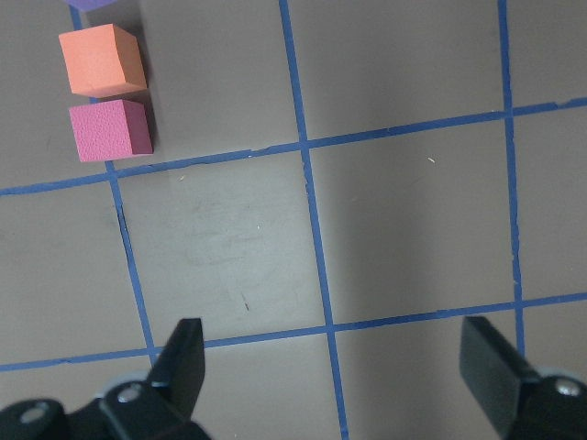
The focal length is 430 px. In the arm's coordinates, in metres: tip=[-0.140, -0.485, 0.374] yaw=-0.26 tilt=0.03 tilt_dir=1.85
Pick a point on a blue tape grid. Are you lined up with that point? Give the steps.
Blue tape grid: at (311, 182)
Going straight down, the gripper lands at: (322, 195)
Gap right in the image ≈ -0.013 m
Gap up in the image ≈ 0.016 m
Image right, in the arm's axes = (cos(yaw), sin(yaw)) = (cos(-0.26), sin(-0.26)) = (0.966, -0.257)
Image up, in the arm's axes = (-sin(yaw), cos(yaw)) = (0.257, 0.966)
Move = gap right · image right + gap up · image up = -0.013 · (0.966, -0.257) + 0.016 · (0.257, 0.966) = (-0.008, 0.019) m
Target = tip + move = (-0.140, -0.485) + (-0.008, 0.019) = (-0.148, -0.466) m
Distance to move = √((-0.008)² + 0.019²) = 0.021 m
Lined up (within 0.02 m)? 0.021 ≥ 0.02, so no
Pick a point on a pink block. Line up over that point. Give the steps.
Pink block: at (110, 130)
Going straight down, the gripper lands at: (322, 195)
Gap right in the image ≈ -0.226 m
Gap up in the image ≈ 0.083 m
Image right, in the arm's axes = (cos(yaw), sin(yaw)) = (cos(-0.26), sin(-0.26)) = (0.966, -0.257)
Image up, in the arm's axes = (-sin(yaw), cos(yaw)) = (0.257, 0.966)
Move = gap right · image right + gap up · image up = -0.226 · (0.966, -0.257) + 0.083 · (0.257, 0.966) = (-0.197, 0.138) m
Target = tip + move = (-0.140, -0.485) + (-0.197, 0.138) = (-0.337, -0.347) m
Distance to move = √((-0.197)² + 0.138²) = 0.241 m
Already lined up (within 0.02 m)? 0.241 ≥ 0.02, so no
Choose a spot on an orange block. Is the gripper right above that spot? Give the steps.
Orange block: at (102, 60)
Going straight down, the gripper lands at: (322, 195)
Gap right in the image ≈ -0.229 m
Gap up in the image ≈ 0.154 m
Image right, in the arm's axes = (cos(yaw), sin(yaw)) = (cos(-0.26), sin(-0.26)) = (0.966, -0.257)
Image up, in the arm's axes = (-sin(yaw), cos(yaw)) = (0.257, 0.966)
Move = gap right · image right + gap up · image up = -0.229 · (0.966, -0.257) + 0.154 · (0.257, 0.966) = (-0.182, 0.208) m
Target = tip + move = (-0.140, -0.485) + (-0.182, 0.208) = (-0.322, -0.277) m
Distance to move = √((-0.182)² + 0.208²) = 0.276 m
Lined up (within 0.02 m)? 0.276 ≥ 0.02, so no
